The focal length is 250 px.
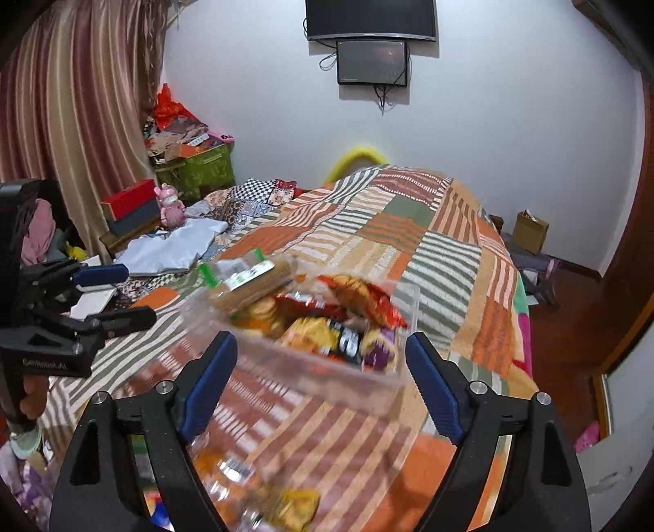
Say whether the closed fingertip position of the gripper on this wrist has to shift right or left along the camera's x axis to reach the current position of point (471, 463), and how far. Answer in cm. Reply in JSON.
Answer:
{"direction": "right", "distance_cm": 3.6}

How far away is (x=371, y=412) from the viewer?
0.748 ft

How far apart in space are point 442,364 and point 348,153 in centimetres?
156.8

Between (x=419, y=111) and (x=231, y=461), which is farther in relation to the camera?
(x=419, y=111)

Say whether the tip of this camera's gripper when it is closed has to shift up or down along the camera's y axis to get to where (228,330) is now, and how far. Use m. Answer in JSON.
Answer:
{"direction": "down", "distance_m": 0.022}

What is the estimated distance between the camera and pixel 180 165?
1.333 m

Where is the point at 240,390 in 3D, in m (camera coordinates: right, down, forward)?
(-0.090, 0.134, 0.254)

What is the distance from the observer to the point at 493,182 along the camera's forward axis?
120.2cm

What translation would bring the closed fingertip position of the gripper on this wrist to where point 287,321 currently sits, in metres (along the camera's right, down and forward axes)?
(-0.037, 0.021, 0.157)

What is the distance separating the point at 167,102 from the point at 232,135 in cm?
72.6

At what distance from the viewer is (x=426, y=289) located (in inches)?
14.42

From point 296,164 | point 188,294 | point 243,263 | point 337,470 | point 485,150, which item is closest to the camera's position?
point 337,470

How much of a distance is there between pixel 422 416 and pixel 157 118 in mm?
2299

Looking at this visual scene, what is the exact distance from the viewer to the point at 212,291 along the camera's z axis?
262 millimetres

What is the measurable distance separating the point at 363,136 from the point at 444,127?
0.489 m

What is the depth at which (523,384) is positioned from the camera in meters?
0.240

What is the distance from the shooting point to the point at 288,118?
141.9 centimetres

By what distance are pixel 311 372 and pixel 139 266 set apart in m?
0.788

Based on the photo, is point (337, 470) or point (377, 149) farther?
point (377, 149)

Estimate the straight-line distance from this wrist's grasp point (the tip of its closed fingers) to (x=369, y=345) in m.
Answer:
0.125

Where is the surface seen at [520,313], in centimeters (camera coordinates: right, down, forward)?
(38.5, 8.0, 36.9)

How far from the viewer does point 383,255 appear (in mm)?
407

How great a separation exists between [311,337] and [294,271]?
0.095 meters

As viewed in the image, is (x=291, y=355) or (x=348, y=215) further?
(x=348, y=215)

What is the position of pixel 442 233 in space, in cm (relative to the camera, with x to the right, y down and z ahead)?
(25.2, -7.9, 47.5)

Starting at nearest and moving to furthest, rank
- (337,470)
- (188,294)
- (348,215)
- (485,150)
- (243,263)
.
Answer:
1. (337,470)
2. (243,263)
3. (188,294)
4. (348,215)
5. (485,150)

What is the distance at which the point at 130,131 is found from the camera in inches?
46.72
